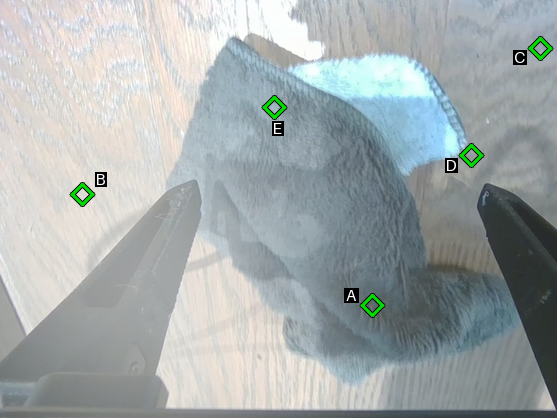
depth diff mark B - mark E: 10 cm
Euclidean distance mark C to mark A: 12 cm
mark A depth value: 11 cm
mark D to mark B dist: 19 cm
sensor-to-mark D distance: 16 cm
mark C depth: 14 cm
